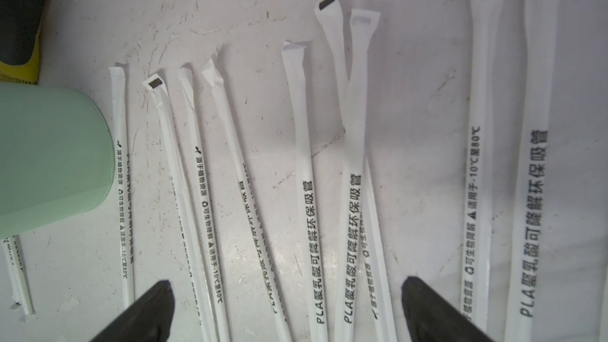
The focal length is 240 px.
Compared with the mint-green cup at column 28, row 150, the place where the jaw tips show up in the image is lower.
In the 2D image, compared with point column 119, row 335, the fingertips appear higher.
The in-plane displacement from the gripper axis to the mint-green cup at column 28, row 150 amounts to 16.4cm left and 2.1cm up.
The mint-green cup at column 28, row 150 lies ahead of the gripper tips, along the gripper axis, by 7.4cm.
